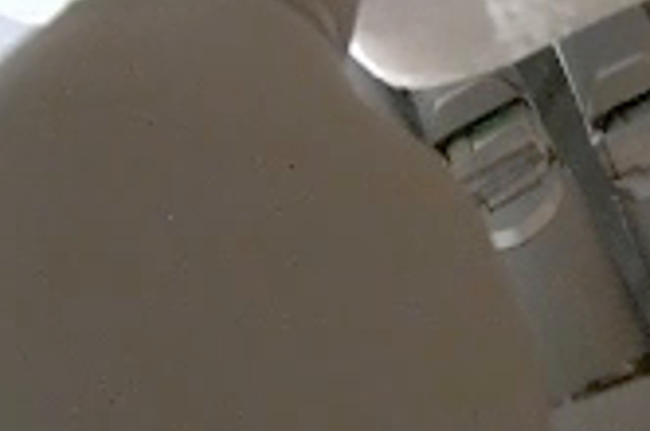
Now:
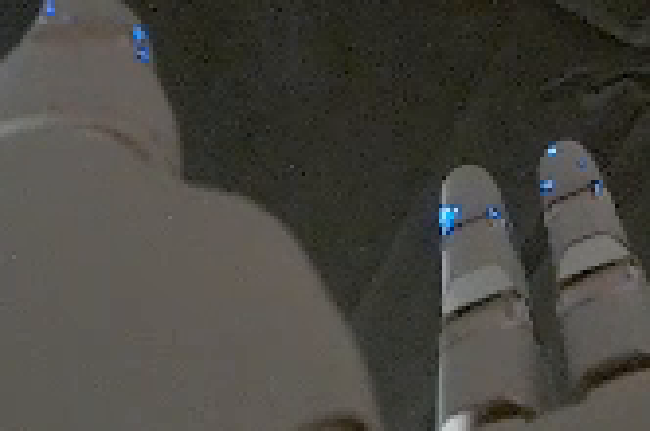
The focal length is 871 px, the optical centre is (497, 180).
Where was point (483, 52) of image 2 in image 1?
out of view
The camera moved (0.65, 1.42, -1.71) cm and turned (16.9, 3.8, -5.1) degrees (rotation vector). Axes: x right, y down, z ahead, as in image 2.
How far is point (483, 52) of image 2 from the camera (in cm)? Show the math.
Same point in image 1: out of view, so can't triangulate
Depth by eye ≈ 57.4 cm
